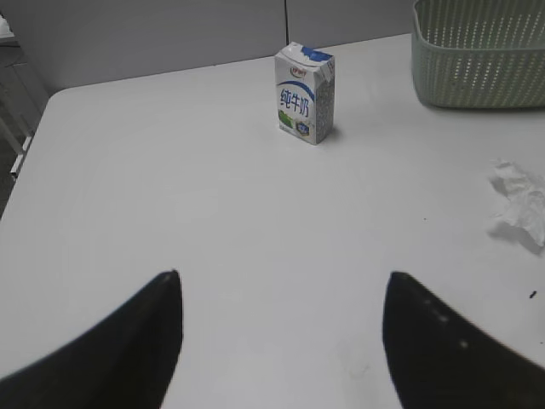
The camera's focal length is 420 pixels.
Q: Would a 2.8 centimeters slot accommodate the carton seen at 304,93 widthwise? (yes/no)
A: no
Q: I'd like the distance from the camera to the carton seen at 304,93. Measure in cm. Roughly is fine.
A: 47 centimeters
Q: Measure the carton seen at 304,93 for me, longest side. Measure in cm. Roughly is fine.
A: 11 centimeters
